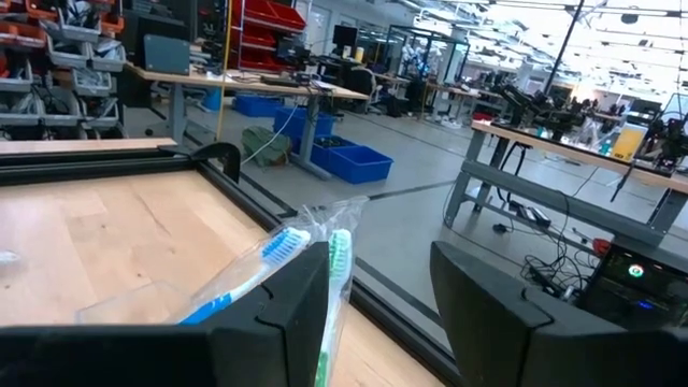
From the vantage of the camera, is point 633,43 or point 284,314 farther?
point 633,43

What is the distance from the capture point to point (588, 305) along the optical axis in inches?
74.60

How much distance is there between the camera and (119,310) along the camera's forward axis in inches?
12.26

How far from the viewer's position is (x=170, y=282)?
1.173 ft

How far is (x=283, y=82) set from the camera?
2.552 meters

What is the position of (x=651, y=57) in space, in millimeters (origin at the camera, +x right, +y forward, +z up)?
(3687, 4154, 1654)

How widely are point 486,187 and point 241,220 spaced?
268.3 cm

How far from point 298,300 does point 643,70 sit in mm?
5738

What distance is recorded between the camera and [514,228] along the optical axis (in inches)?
113.12

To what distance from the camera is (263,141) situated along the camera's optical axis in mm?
2971

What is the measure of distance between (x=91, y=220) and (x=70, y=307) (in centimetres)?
15.4

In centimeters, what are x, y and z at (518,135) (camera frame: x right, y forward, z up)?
(109.7, 219.6, 37.4)

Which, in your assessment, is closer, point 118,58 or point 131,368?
point 131,368

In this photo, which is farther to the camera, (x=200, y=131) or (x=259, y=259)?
(x=200, y=131)

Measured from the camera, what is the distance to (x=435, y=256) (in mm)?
101

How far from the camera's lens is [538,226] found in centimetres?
242.5

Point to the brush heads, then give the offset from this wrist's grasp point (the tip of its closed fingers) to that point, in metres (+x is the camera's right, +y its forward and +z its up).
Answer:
(282, 249), offset (-0.048, 0.096, -0.014)
